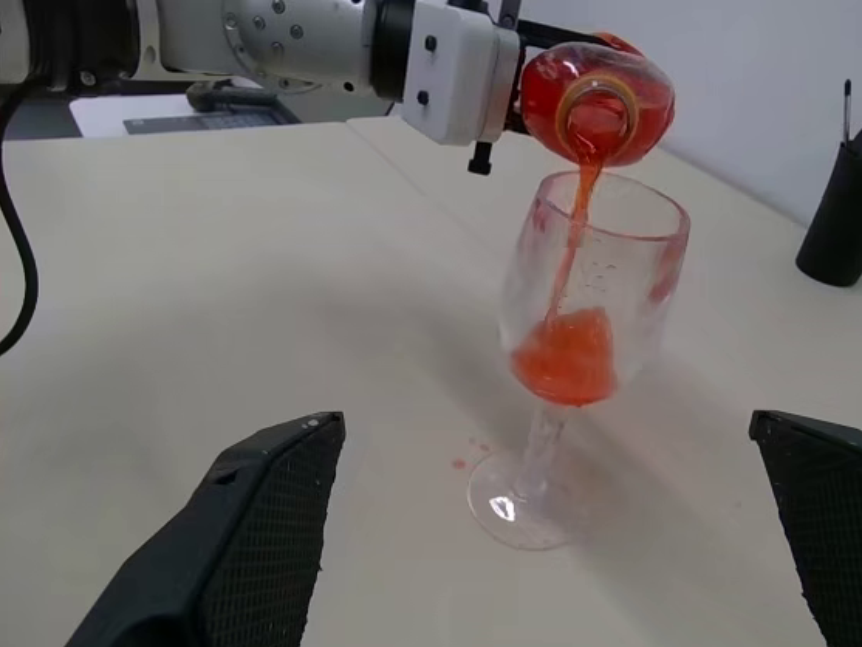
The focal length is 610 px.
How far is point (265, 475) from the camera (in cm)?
7.3
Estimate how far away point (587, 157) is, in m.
0.242
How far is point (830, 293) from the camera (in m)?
0.577
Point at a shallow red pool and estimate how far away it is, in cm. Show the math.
Pixel: (564, 353)
Edges: (514, 373), (611, 351)
Span in the image = √((611 - 514)² + (373 - 351)²) = 99 px
Physical span ≈ 4.1 cm
Distance = focal length × physical span / span in the image = 610 × 4.1 / 99 = 25.3 cm
